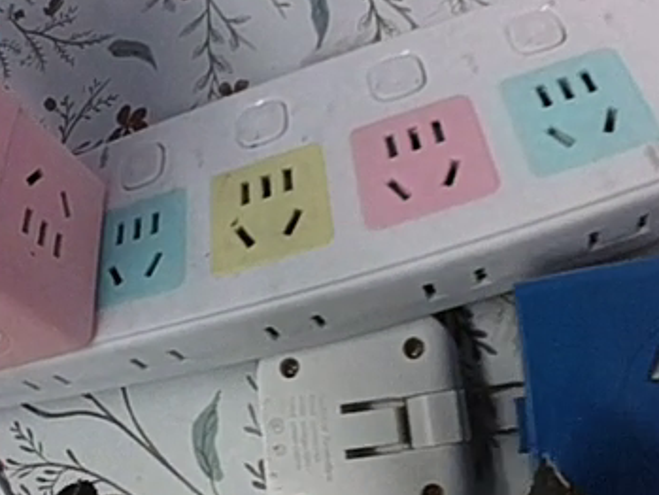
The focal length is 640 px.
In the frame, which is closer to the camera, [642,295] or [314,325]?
[642,295]

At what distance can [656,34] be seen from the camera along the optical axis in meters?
0.152

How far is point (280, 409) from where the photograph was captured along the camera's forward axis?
17.8 cm

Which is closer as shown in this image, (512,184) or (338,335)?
(512,184)

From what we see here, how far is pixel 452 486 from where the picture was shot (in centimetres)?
15.9

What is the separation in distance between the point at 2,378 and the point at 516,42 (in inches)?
7.11

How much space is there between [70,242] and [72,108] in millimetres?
112

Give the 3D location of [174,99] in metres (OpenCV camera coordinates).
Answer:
(-0.060, -0.057, 0.239)

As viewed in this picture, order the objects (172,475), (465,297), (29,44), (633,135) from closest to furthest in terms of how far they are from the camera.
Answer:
1. (633,135)
2. (465,297)
3. (172,475)
4. (29,44)

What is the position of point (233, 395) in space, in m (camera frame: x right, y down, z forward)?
(-0.030, 0.047, 0.201)

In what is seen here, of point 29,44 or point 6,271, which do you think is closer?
point 6,271

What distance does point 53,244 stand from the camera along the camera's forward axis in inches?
6.33

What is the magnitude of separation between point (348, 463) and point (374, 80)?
107 millimetres

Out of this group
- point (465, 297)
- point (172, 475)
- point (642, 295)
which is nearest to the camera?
point (642, 295)

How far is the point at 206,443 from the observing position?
0.650 feet

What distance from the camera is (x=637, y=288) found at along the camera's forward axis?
0.117m

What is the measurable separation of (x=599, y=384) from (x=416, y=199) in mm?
62

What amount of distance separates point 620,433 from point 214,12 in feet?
0.698

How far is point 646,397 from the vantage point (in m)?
0.111

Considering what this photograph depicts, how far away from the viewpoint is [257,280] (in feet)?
0.520

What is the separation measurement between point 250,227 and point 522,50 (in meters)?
0.089

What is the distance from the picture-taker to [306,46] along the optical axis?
0.227m

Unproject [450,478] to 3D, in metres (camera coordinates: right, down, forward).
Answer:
(0.031, 0.060, 0.159)
